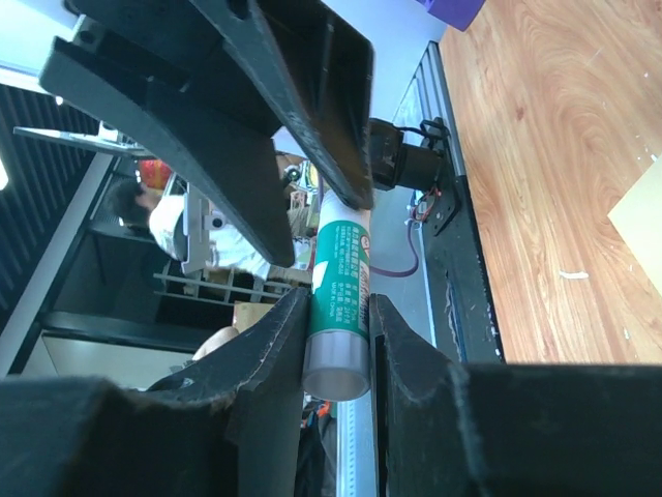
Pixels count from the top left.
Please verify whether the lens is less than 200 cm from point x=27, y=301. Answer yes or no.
No.

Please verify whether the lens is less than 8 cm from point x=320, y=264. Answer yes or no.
No.

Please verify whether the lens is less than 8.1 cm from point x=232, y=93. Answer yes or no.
No.

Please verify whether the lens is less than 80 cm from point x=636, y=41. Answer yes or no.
Yes.

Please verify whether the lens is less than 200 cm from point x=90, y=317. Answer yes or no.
No.

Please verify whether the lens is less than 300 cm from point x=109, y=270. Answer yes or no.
No.

